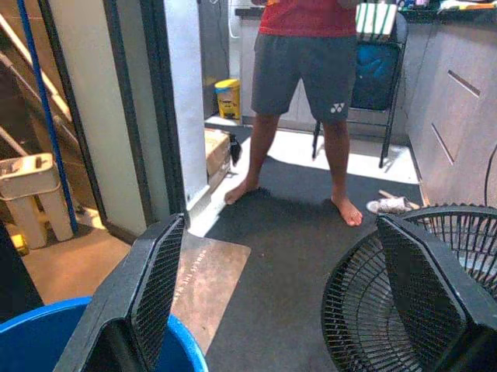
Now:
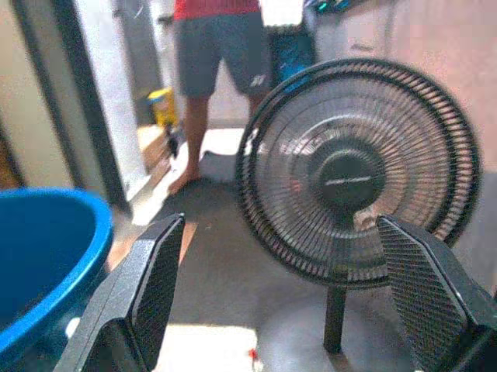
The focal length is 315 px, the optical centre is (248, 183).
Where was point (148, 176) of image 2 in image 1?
[208, 185]
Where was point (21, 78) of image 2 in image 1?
[105, 95]
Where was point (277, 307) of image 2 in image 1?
[326, 371]
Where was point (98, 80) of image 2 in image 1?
[175, 96]
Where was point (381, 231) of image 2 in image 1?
on the gripper
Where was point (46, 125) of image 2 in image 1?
[123, 141]
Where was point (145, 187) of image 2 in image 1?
[204, 196]
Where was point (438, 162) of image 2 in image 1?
out of view
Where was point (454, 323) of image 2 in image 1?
on the gripper
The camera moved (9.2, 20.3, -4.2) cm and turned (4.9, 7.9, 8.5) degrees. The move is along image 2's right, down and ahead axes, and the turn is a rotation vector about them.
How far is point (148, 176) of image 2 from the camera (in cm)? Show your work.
Match in image 1: (208, 185)
Lens distortion: small
Without the rotation = (208, 185) rotated by (-4.9, -7.9, -8.5) degrees = (165, 222)
Disparity in y = 222 - 176 = 46 px
Pixels from centre = 222 - 183 = 39 px
Depth = (focal length × move down - pixels from centre × move ahead) / disparity = (315 × 20.3 - 39 × (-4.2)) / 46 = (6394.5 - (-163.8)) / 46 = 6558.3 / 46 = 142.6 cm
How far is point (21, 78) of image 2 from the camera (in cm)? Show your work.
Match in image 1: (105, 95)
Lens distortion: small
Without the rotation = (105, 95) rotated by (-4.9, -7.9, -8.5) degrees = (42, 144)
Disparity in y = 144 - 78 = 66 px
Pixels from centre = 144 - 183 = -39 px
Depth = (focal length × move down - pixels from centre × move ahead) / disparity = (315 × 20.3 - (-39) × (-4.2)) / 66 = (6394.5 - 163.8) / 66 = 6230.7 / 66 = 94.4 cm
